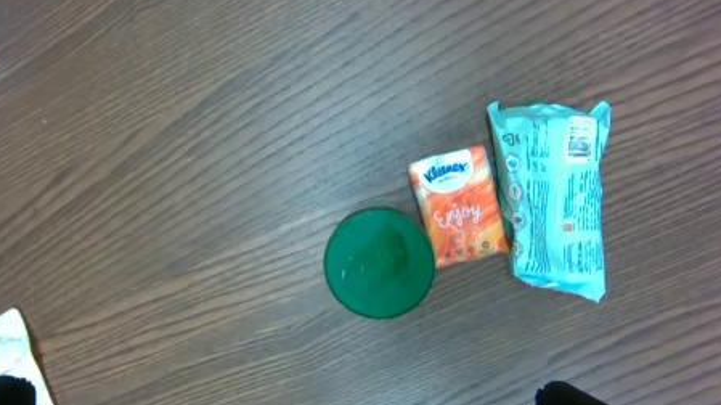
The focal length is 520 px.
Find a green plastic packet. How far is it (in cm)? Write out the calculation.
Position in the image: (549, 135)
Opposite edges: (549, 106), (552, 289)
Size in pixels = √((552 - 549)² + (289 - 106)²) = 183 px
Actual size ≈ 12.3 cm
Distance = focal length · actual size / size in pixels = 520 · 12.3 / 183 = 35.0 cm
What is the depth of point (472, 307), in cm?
38.0
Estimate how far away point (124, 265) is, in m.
0.432
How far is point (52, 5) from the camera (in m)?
0.429
